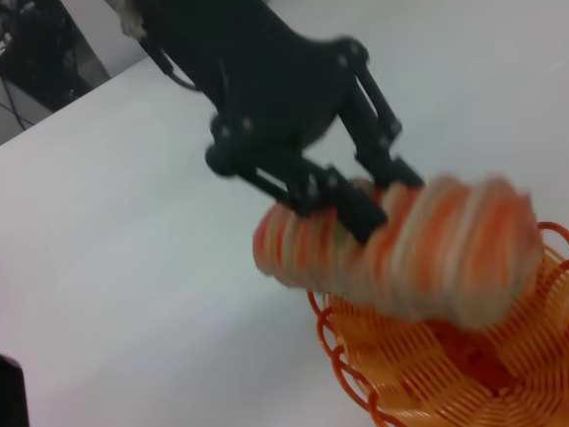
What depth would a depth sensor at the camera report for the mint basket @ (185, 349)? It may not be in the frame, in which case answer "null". null
